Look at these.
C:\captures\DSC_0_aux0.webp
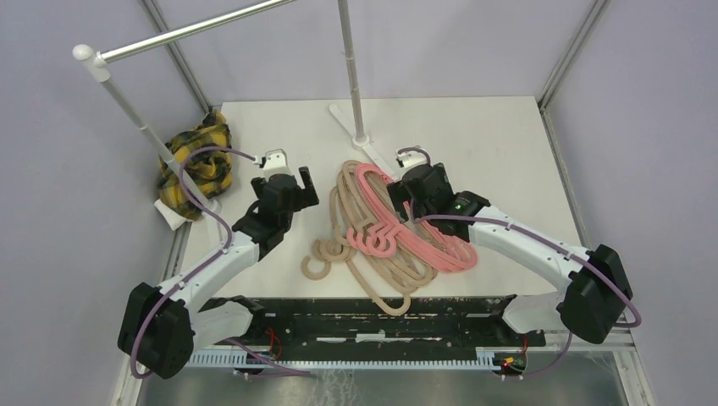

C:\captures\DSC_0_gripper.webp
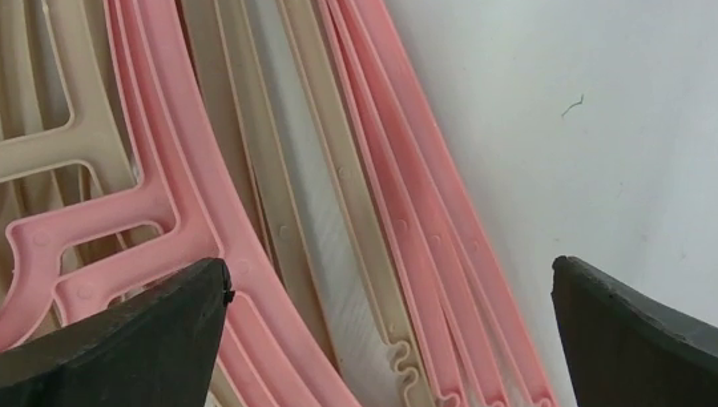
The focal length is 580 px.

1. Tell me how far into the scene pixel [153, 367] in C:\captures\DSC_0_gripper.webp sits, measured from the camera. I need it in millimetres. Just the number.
107
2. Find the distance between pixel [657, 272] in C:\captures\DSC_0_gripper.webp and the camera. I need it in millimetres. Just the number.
307
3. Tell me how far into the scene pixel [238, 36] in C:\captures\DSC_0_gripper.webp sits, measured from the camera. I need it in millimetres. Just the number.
281
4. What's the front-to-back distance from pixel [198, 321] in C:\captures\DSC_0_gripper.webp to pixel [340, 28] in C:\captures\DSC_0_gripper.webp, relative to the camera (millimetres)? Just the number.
144
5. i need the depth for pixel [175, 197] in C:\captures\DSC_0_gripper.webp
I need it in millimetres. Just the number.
246
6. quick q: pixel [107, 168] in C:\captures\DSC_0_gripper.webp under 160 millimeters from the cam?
No
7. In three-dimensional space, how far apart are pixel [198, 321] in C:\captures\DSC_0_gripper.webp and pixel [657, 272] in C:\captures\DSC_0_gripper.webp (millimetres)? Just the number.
267
